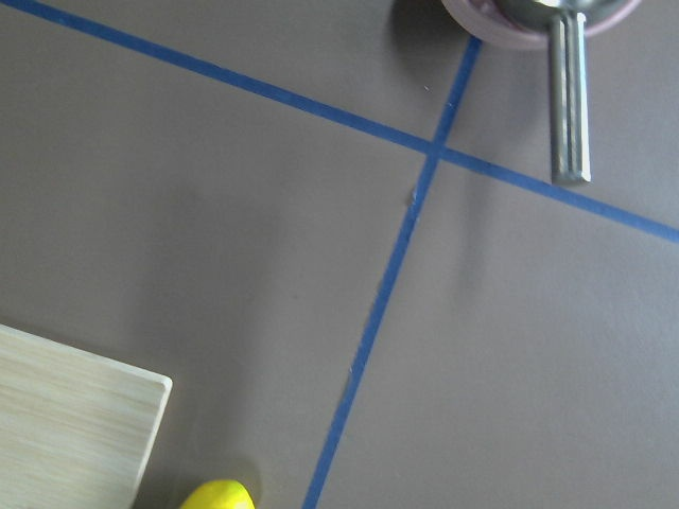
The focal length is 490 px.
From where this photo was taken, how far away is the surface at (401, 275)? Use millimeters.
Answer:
375 millimeters.
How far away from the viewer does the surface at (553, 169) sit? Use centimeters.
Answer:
26.5 centimeters.
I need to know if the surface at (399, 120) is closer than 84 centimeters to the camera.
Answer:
Yep.
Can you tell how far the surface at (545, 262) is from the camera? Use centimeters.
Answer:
38.1 centimeters.
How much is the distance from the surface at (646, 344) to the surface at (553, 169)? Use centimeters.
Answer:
21.2 centimeters.
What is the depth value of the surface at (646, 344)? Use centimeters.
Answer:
38.7 centimeters.
